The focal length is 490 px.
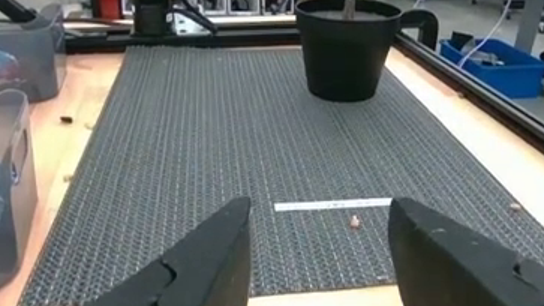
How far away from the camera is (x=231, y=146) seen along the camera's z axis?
0.474 metres

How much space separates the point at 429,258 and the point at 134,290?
0.050m

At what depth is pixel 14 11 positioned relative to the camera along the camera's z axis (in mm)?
667

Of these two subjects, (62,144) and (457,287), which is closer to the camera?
(457,287)

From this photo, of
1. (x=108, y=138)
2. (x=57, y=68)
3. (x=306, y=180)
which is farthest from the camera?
(x=57, y=68)

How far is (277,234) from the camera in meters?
0.358

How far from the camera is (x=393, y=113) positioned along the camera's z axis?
547 mm

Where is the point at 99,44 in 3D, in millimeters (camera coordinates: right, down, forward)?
(-256, -162, 717)

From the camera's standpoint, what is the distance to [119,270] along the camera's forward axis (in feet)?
1.054

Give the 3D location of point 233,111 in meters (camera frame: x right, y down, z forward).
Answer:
(-0.043, -0.046, 0.541)

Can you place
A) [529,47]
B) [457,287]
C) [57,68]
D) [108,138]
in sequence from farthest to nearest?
1. [529,47]
2. [57,68]
3. [108,138]
4. [457,287]

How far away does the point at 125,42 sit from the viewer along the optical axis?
0.729 metres

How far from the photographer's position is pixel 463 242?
0.269ft

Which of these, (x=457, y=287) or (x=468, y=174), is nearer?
(x=457, y=287)

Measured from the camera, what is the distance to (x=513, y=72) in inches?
120.75

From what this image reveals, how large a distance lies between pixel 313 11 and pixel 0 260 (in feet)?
1.475

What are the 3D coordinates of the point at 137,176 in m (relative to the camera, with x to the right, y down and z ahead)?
(-0.116, 0.020, 0.422)

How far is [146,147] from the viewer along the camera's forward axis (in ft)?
1.537

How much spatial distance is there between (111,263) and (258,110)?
0.266m

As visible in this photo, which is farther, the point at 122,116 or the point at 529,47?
the point at 529,47

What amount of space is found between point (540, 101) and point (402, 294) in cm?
354.6

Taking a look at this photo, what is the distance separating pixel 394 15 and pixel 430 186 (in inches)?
9.85

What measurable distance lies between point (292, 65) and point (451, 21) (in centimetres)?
366.0
